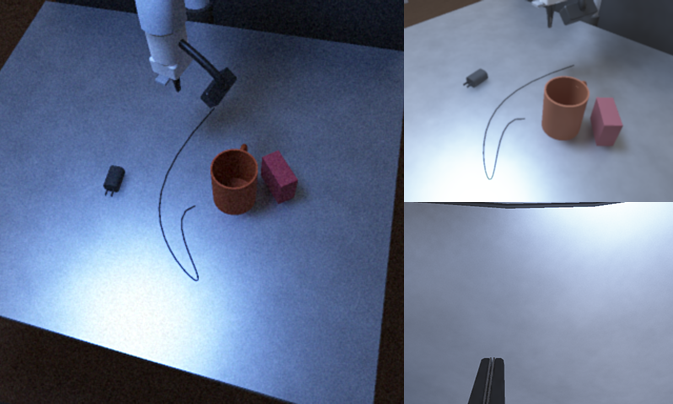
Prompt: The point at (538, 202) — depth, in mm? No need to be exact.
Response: Its depth is about 201 mm.

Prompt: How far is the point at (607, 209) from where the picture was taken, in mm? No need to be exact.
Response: Estimated at 204 mm.

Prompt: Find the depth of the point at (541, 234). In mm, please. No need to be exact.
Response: That's 218 mm.

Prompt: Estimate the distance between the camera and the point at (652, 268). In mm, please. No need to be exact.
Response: 237 mm or so.

